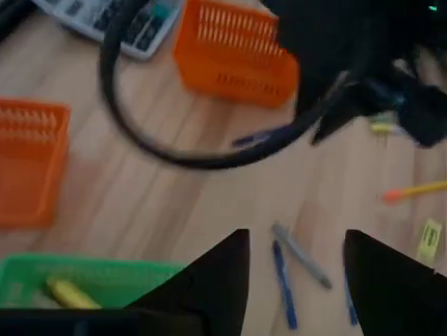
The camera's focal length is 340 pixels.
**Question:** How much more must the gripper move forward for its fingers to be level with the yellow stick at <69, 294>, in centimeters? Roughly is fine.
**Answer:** Approx. 13 centimeters.

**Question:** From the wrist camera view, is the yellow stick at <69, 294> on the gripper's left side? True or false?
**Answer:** True

